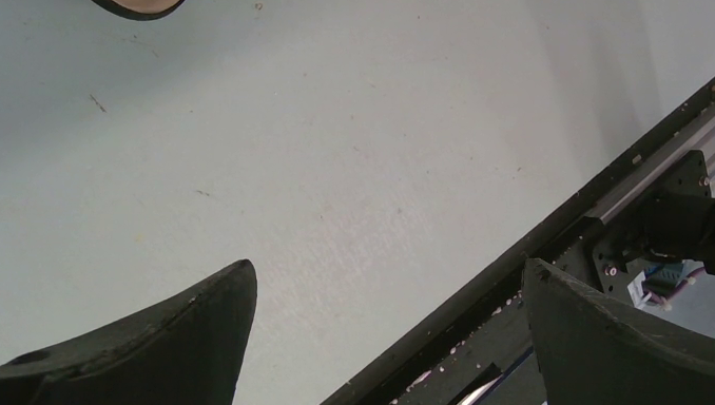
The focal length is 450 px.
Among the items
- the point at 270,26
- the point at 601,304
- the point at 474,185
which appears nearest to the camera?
the point at 601,304

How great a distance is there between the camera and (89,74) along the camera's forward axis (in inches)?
9.75

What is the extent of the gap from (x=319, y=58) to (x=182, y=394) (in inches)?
9.40

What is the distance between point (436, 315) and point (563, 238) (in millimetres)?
155

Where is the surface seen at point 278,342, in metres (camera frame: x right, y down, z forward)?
(-0.052, 0.094, 0.306)

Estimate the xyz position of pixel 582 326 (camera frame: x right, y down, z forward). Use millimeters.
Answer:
(51, 28, 97)

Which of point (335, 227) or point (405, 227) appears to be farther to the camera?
point (405, 227)

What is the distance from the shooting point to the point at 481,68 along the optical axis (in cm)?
34.8

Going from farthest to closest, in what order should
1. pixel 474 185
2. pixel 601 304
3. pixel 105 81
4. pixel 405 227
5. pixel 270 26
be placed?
pixel 474 185 → pixel 405 227 → pixel 270 26 → pixel 105 81 → pixel 601 304

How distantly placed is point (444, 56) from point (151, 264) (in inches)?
9.50

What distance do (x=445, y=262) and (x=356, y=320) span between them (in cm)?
8.4

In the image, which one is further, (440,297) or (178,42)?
(440,297)

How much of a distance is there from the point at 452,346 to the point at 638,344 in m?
0.308

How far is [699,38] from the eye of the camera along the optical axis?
0.461 meters

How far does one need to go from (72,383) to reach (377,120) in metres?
0.270

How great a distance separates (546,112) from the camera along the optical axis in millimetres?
382

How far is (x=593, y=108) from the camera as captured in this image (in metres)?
0.405

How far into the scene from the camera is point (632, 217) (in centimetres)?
43.2

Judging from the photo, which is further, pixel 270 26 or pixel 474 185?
pixel 474 185

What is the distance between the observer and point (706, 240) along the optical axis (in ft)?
1.228

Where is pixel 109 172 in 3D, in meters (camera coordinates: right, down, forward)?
(-0.134, -0.016, 0.256)

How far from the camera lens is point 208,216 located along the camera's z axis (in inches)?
10.98

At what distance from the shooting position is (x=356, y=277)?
32.4cm
